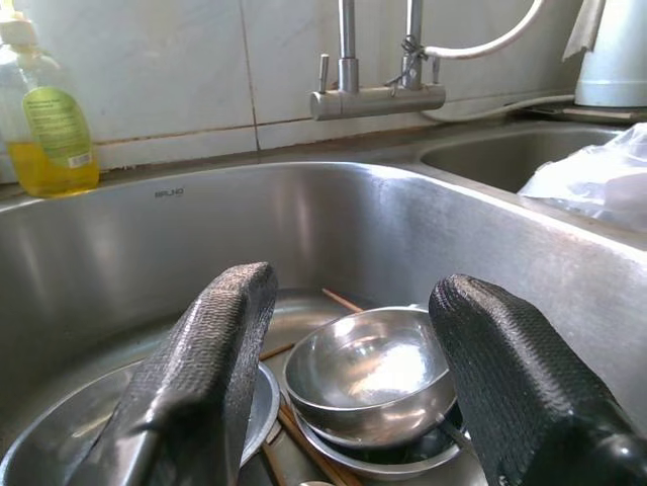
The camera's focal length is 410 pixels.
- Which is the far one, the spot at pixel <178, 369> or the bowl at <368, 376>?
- My answer is the bowl at <368, 376>.
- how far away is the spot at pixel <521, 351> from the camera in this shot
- Approximately 0.067 m.
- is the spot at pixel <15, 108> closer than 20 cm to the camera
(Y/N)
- N.
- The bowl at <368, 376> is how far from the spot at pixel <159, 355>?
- Close to 0.314 m.
